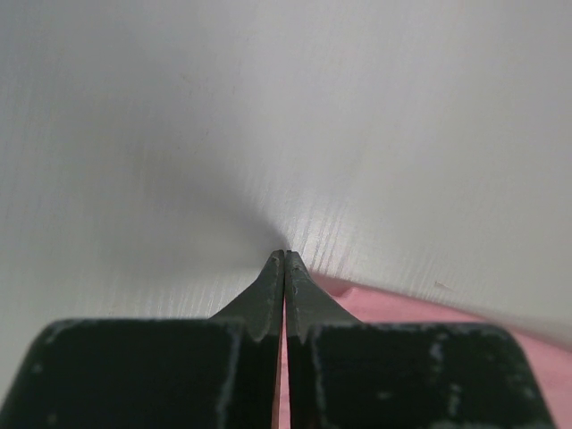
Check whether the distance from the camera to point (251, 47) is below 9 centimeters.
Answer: no
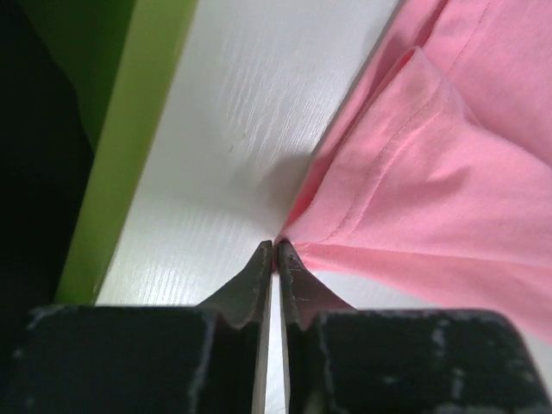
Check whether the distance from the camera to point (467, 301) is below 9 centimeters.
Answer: no
